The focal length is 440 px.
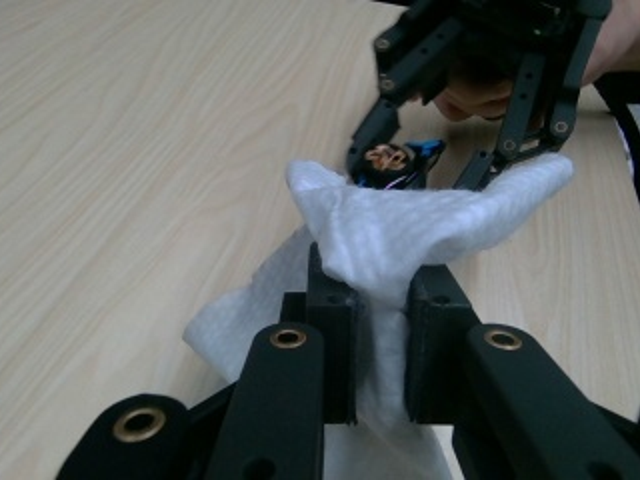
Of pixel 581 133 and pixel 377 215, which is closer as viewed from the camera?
pixel 377 215

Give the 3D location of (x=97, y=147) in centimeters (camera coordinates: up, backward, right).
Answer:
(5.8, -27.3, -13.9)

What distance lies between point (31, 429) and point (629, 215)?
0.323 meters

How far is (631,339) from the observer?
20.2cm

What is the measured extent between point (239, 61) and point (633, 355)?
327 mm

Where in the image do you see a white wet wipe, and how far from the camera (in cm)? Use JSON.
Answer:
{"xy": [407, 219], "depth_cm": 9.7}

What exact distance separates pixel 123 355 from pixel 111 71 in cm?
24.2

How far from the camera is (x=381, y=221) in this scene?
9.8 cm

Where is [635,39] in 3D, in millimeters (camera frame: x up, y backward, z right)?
(122, -256, 191)

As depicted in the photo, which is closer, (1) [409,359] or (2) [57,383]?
(1) [409,359]

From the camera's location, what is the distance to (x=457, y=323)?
0.077 meters

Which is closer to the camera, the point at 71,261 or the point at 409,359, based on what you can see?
the point at 409,359

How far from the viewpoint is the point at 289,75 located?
0.339m

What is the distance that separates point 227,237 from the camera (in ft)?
0.759

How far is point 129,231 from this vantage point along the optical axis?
0.231 m

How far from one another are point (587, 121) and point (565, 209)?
11.0 centimetres

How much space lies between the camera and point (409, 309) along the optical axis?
3.45 inches

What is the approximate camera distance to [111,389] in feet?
0.579
